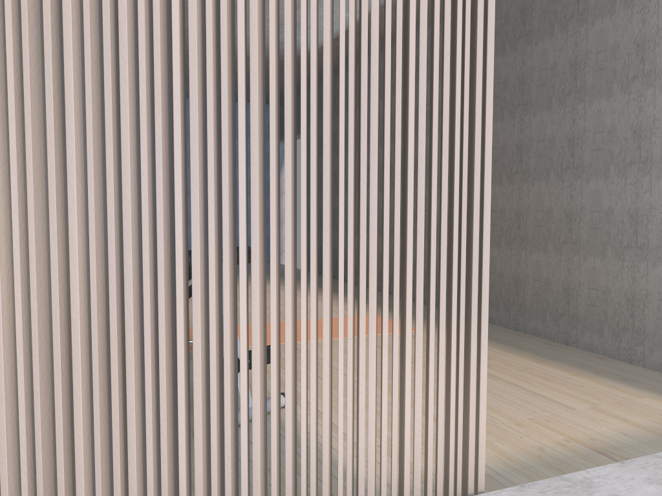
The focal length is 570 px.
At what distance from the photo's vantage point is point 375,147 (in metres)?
1.20

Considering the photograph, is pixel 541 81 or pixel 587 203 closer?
pixel 587 203

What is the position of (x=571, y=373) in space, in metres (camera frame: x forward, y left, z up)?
(3.24, -1.36, -0.71)

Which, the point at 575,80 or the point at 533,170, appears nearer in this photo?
the point at 575,80

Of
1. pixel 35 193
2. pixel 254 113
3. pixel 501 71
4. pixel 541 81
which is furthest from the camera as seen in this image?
pixel 501 71

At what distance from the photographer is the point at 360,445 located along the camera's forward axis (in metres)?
1.24

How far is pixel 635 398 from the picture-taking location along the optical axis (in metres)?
2.82

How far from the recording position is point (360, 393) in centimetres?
123

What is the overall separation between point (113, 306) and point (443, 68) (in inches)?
33.2

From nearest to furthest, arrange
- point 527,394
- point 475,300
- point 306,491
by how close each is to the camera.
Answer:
point 306,491
point 475,300
point 527,394

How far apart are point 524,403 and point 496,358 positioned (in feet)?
2.71

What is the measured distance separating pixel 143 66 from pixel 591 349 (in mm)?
3516

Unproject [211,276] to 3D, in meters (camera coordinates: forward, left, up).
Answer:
(1.08, 0.23, -0.05)

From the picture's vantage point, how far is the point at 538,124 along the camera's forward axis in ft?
13.5

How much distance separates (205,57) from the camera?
109cm

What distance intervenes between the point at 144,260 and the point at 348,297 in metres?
0.42

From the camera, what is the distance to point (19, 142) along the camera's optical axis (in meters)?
0.95

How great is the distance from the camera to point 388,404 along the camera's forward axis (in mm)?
2719

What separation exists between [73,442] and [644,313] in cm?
326

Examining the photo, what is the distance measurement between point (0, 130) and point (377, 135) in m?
0.69

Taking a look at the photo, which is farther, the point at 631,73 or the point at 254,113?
the point at 631,73

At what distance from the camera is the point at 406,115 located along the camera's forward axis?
1251 millimetres

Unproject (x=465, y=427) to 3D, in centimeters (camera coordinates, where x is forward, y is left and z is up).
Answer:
(138, -32, -43)
